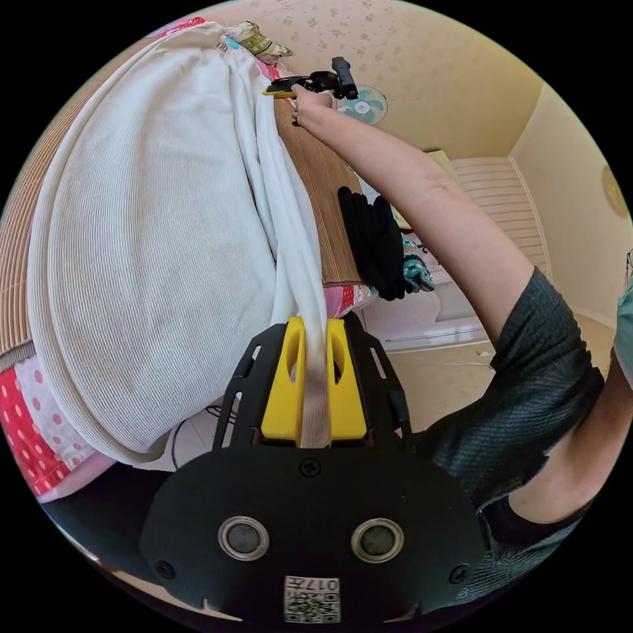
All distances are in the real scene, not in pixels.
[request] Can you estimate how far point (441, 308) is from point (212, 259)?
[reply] 266.0 cm
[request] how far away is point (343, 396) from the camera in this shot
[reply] 7.6 cm
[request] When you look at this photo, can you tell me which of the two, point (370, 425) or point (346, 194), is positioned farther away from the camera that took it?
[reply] point (346, 194)
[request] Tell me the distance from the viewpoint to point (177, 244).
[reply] 13.9 cm
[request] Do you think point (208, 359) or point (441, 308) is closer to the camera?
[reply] point (208, 359)
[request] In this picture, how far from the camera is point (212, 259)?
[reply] 16.8 cm
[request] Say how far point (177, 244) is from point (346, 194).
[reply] 75.2 cm
